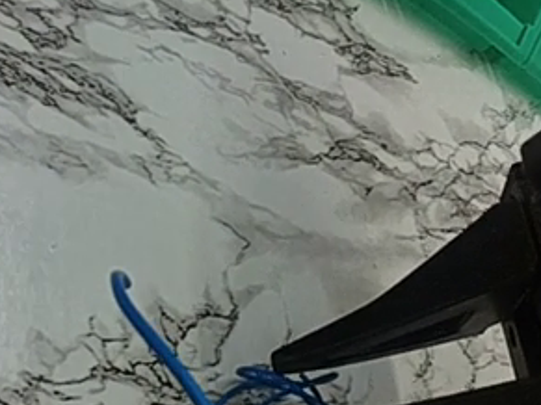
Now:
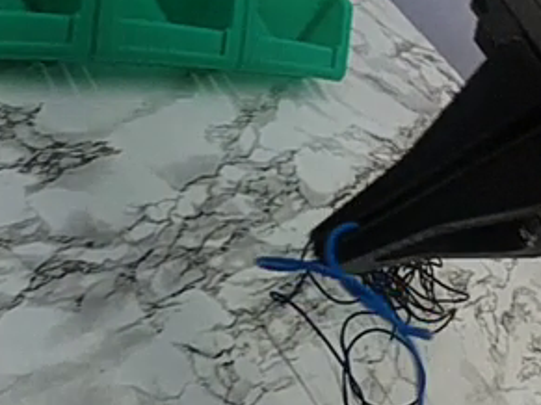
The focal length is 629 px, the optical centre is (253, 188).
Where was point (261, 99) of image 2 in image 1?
[522, 105]
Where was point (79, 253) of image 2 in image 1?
[374, 148]
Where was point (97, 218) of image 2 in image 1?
[393, 127]
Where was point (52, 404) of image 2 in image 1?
[325, 274]
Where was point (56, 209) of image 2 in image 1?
[361, 99]
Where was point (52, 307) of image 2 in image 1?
[344, 183]
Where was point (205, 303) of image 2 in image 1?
hidden
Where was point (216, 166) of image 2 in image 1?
[487, 140]
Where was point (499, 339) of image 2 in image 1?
out of view
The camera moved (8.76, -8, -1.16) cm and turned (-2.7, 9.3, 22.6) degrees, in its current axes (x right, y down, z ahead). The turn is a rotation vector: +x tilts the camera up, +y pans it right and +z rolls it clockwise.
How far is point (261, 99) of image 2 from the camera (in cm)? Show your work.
In image 1: (522, 105)
Lens distortion: too large to triangulate
Depth by eye ≈ 50.4 cm
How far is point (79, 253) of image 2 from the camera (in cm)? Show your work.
In image 1: (374, 148)
Lens distortion: too large to triangulate
Depth by eye ≈ 32.2 cm
